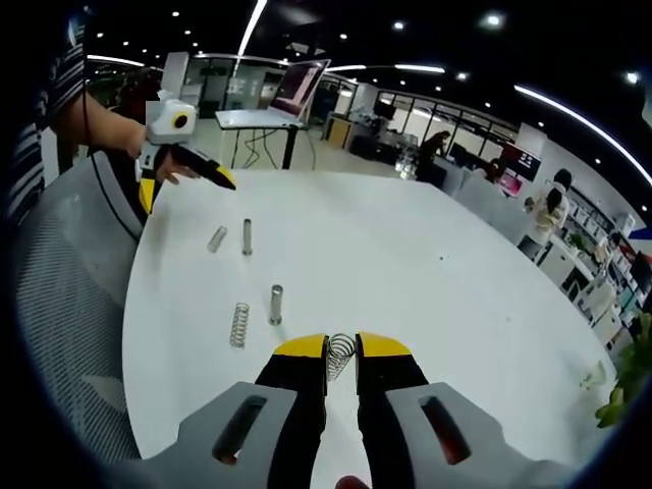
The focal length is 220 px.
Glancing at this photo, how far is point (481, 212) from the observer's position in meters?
0.933

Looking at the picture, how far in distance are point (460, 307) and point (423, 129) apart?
5.693 m

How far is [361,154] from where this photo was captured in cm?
447.0

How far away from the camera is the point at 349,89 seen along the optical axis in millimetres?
4798

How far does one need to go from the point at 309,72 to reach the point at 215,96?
5077 mm

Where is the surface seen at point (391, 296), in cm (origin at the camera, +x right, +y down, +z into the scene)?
(8.9, 8.4, 31.9)

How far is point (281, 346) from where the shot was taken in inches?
3.49

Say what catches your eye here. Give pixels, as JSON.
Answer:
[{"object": "held spring", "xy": [341, 352]}]

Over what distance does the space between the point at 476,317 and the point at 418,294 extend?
130 mm

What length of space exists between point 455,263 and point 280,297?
42.3 centimetres

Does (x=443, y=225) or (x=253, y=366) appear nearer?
(x=253, y=366)

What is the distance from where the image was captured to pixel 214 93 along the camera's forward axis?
365.4 cm

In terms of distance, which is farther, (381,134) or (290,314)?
(381,134)

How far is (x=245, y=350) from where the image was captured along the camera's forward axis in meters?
0.194

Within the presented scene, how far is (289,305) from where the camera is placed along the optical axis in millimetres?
263

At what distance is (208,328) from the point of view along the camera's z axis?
20.0cm

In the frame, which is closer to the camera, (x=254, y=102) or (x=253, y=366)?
(x=253, y=366)

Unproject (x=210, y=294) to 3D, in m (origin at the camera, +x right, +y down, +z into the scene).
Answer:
(-0.157, 0.066, 0.237)
